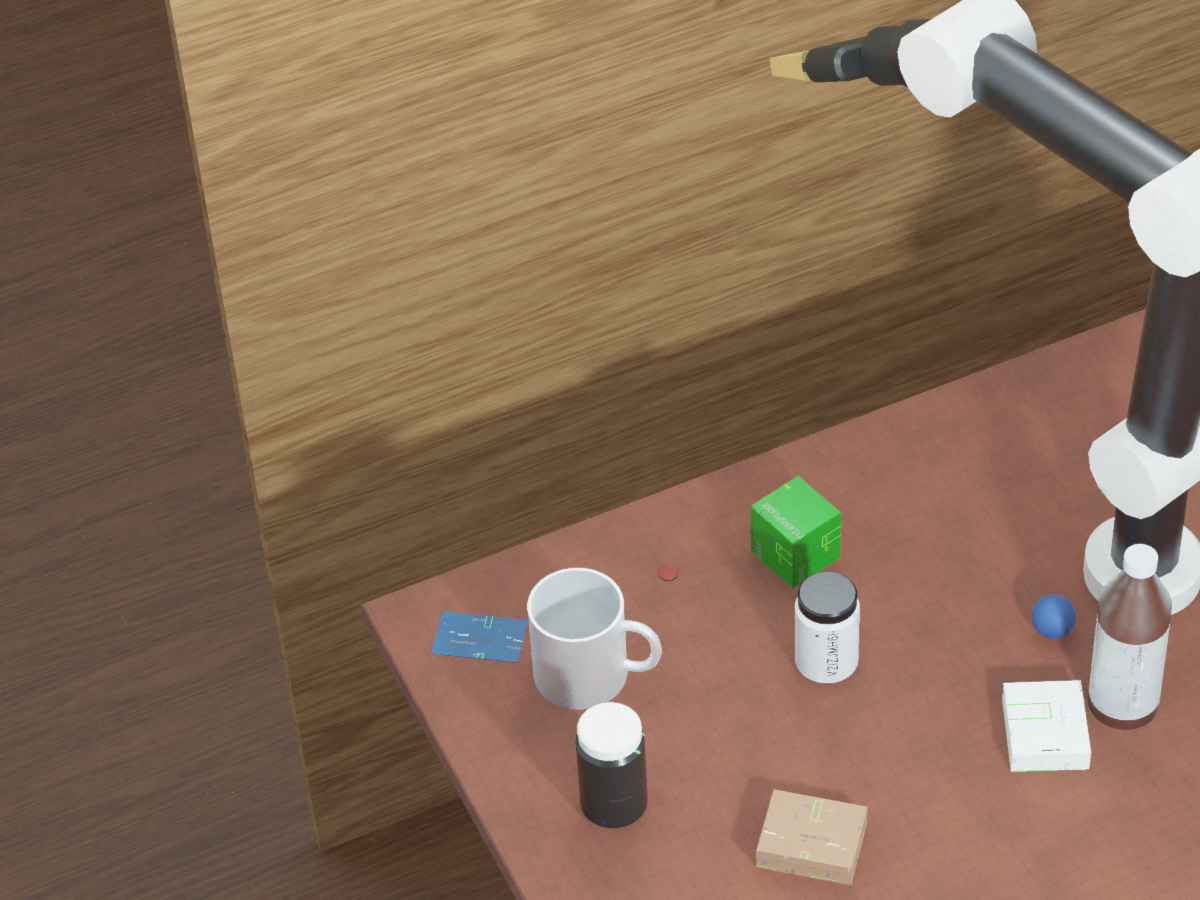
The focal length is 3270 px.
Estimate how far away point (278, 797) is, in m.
4.06
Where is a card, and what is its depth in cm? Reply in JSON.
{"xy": [479, 637], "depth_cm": 319.6}
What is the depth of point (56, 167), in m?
4.88
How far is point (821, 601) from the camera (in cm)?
307.5
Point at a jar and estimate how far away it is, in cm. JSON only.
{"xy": [827, 627], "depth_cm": 307.6}
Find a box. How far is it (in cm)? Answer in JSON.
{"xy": [811, 837], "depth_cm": 298.4}
